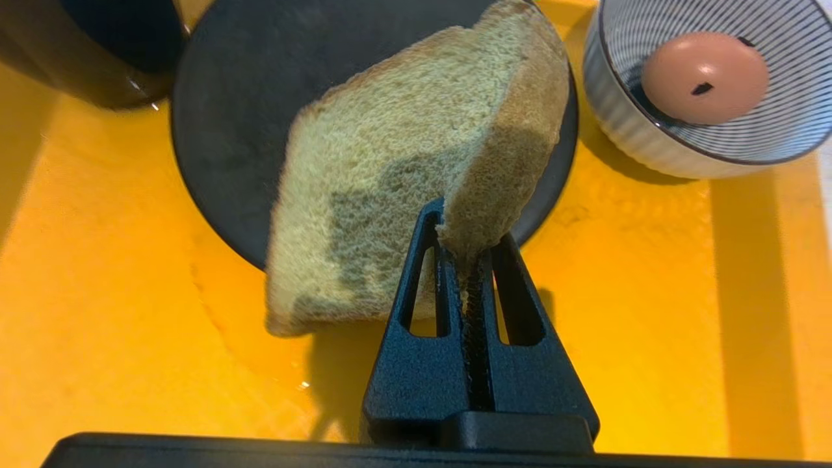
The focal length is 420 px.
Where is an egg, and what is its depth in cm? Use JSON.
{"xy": [705, 78], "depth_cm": 19.8}
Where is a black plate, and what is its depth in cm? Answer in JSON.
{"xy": [228, 129], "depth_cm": 19.8}
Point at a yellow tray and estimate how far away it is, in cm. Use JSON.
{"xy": [97, 292], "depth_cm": 19.0}
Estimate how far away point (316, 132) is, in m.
0.165
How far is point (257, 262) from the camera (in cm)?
18.5
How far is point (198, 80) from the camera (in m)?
0.198
